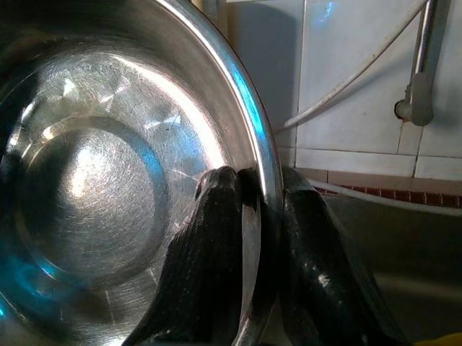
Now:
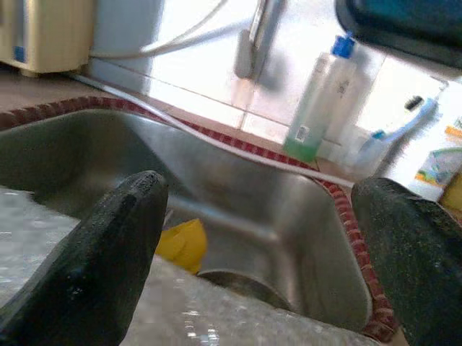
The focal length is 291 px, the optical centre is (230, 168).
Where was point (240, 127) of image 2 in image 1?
[413, 175]
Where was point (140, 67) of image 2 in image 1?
[284, 140]
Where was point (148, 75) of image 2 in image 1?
[293, 146]
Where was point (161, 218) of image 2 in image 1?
on the gripper
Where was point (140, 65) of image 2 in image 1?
[284, 138]
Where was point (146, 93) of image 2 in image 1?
[294, 164]
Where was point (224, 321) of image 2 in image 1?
out of view
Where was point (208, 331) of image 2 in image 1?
out of view
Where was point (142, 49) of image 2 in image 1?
[284, 122]
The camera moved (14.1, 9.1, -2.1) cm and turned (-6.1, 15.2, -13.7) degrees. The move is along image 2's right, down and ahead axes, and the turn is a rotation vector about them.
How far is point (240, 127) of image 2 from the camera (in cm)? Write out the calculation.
Match in image 1: (413, 175)
Lens distortion: small
Corrected for the turn = (413, 175) rotated by (6.1, -15.2, 13.7) degrees = (317, 175)
Parallax in x = 317 − 240 = 77 px
Pixels from centre = 317 − 230 = 87 px
Depth = (focal length × move right − pixels from centre × move ahead) / parallax = (291 × 14.1 − 87 × (-2.1)) / 77 = (4103.1 − (-182.7)) / 77 = 4285.8 / 77 = 55.7 cm
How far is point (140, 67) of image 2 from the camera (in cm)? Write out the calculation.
Match in image 1: (284, 140)
Lens distortion: small
Corrected for the turn = (284, 140) rotated by (6.1, -15.2, 13.7) degrees = (216, 114)
Parallax in x = 216 − 140 = 76 px
Pixels from centre = 216 − 230 = -14 px
Depth = (focal length × move right − pixels from centre × move ahead) / parallax = (291 × 14.1 − (-14) × (-2.1)) / 76 = (4103.1 − 29.4) / 76 = 4073.7 / 76 = 53.6 cm
